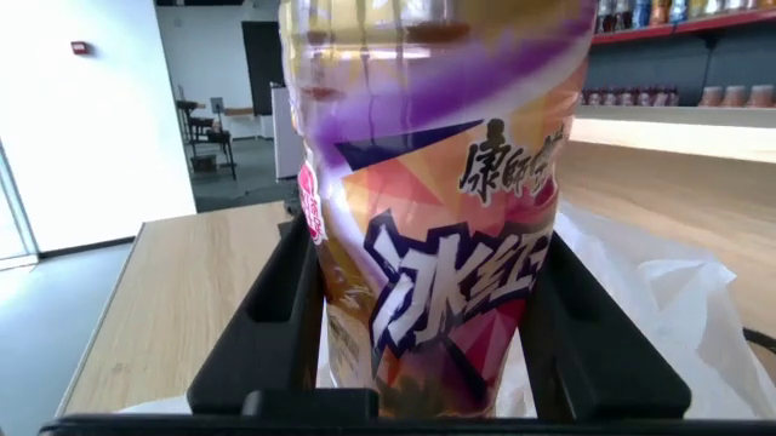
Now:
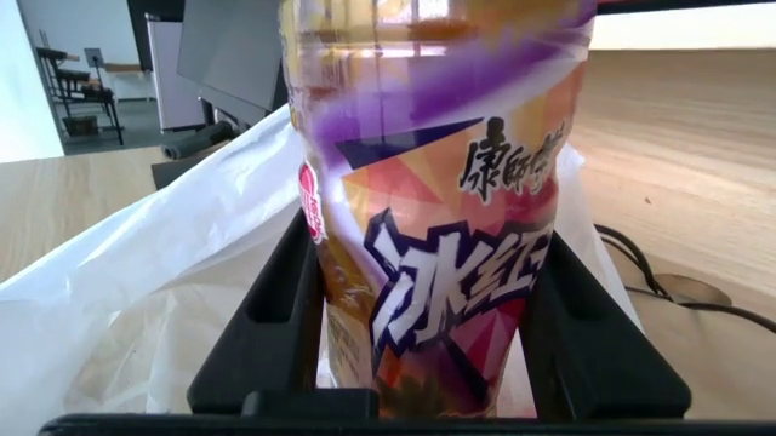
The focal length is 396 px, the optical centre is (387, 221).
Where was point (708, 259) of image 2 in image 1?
out of view
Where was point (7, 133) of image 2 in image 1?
[152, 172]
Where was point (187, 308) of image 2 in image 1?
hidden
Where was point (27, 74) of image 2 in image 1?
[169, 123]
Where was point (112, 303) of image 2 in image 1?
hidden
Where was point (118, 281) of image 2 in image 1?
hidden
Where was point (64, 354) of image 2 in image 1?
hidden
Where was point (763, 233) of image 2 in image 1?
out of view
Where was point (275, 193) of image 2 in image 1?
hidden
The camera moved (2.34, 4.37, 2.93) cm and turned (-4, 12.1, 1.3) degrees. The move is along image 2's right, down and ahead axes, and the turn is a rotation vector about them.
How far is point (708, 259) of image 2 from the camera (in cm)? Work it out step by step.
In image 1: out of view, so can't triangulate
Estimated depth ≈ 26.7 cm
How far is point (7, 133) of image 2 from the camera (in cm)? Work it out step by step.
In image 1: (152, 172)
Lens distortion: small
With the camera's turn undone = (152, 172) rotated by (4, -12.1, -1.3) degrees = (15, 140)
Disparity in x = 15 − 7 = 8 px, too small to triangulate
Estimated depth ≈ 237.4 cm
